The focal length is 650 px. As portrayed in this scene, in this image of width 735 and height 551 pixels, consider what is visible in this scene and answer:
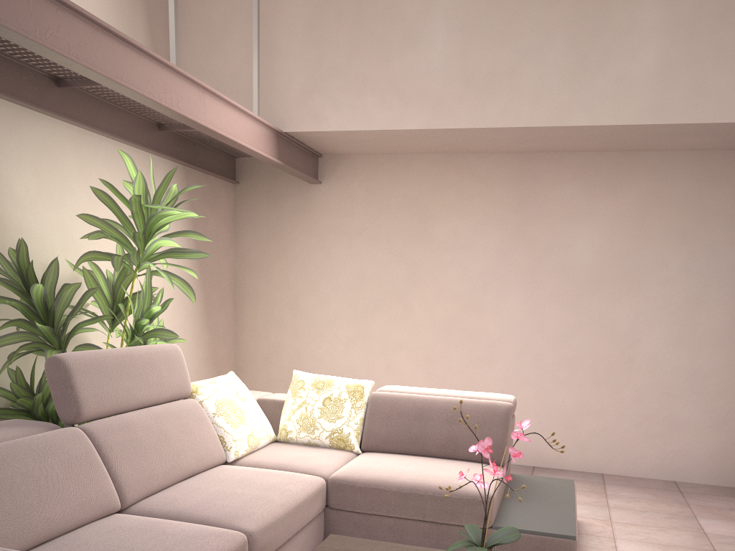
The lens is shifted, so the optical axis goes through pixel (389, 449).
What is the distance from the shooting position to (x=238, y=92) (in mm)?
4295

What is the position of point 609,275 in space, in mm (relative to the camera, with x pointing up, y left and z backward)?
(1222, -1544, -4562)

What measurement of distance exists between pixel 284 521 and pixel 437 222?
10.0ft

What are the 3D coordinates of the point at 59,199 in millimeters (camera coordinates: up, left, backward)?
(1322, 1741, -3437)

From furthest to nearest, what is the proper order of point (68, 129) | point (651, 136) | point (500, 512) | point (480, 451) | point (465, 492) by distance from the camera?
point (651, 136), point (68, 129), point (500, 512), point (465, 492), point (480, 451)

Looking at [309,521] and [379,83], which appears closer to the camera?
[309,521]

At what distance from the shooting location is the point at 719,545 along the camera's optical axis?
346 centimetres

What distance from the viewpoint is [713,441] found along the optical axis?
4609mm

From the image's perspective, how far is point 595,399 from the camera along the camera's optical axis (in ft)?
15.6

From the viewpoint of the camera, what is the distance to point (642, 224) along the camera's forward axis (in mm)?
4445

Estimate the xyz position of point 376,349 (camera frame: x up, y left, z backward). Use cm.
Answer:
(78, 10, -512)

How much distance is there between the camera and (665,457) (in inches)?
186

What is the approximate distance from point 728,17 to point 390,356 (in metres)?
2.90

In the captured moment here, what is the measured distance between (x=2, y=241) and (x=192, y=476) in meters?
1.51

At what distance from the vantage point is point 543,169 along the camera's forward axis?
14.9ft

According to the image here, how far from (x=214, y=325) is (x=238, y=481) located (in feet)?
8.55

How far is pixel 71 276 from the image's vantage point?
141 inches

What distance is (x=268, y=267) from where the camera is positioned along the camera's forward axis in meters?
5.21

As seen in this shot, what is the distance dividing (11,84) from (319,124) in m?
1.79

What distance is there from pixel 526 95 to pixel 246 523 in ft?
10.1

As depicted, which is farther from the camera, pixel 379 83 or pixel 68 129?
pixel 379 83

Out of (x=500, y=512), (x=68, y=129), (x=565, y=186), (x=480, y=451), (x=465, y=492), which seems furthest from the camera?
(x=565, y=186)
